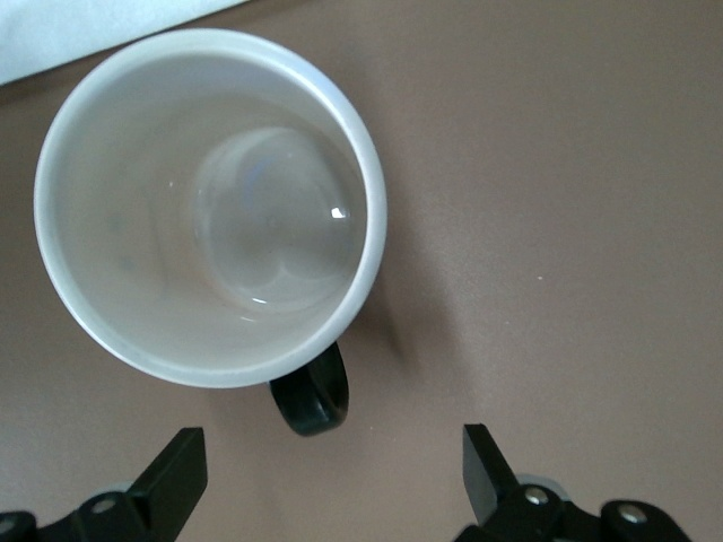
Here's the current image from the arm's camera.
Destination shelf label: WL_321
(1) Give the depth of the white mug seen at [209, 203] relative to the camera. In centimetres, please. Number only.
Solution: 20.1
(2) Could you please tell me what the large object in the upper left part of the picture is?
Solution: A white mug
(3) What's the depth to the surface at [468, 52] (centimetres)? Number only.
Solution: 19.3
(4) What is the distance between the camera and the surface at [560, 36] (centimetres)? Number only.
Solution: 19.2
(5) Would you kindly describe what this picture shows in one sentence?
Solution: An empty white mug with a dark handle stands on a brownish surface, seen from above, with two black gripper fingers at the bottom edge and a pale flat item in the top left corner.
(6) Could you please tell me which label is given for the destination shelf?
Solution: The destination shelf label is WL_321.
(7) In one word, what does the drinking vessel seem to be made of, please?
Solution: Ceramic
